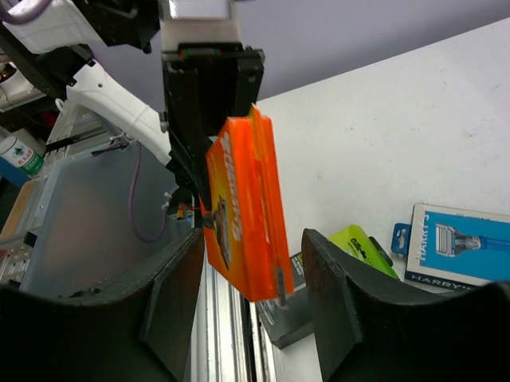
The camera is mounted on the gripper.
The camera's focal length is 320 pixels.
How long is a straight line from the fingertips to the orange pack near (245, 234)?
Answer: Estimated at 0.7 inches.
